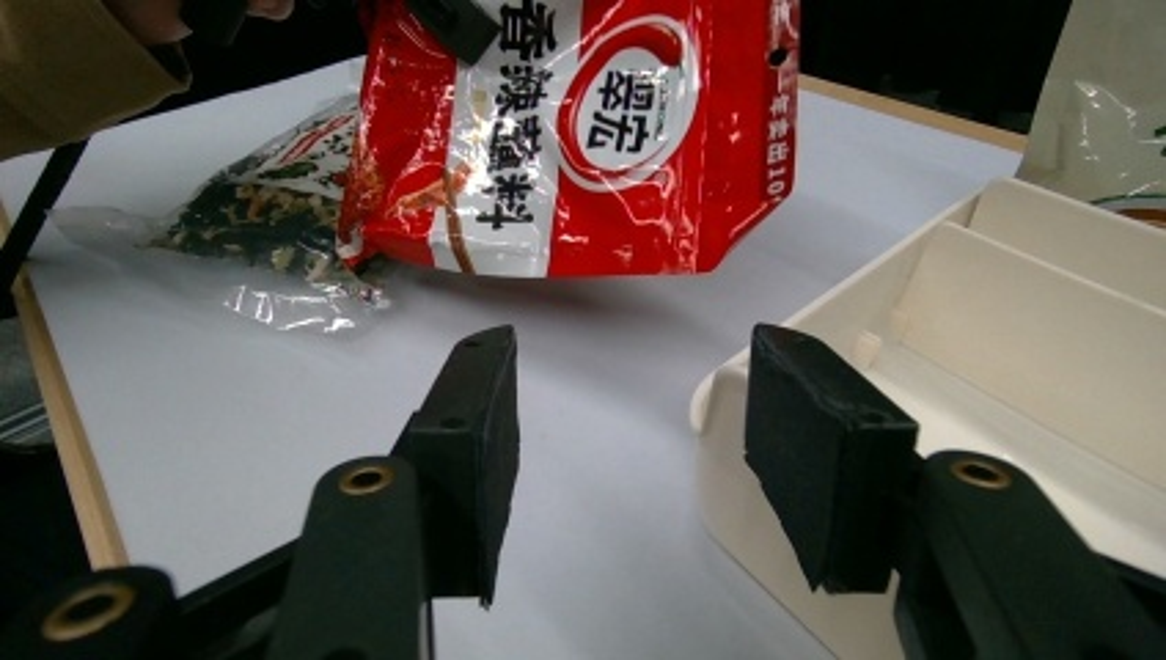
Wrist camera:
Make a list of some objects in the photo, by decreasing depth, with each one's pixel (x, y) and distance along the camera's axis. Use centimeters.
clear plastic food bag: [257, 240], 32.0 cm
clear plastic food bag: [1098, 127], 23.4 cm
white plastic bin: [1024, 323], 21.4 cm

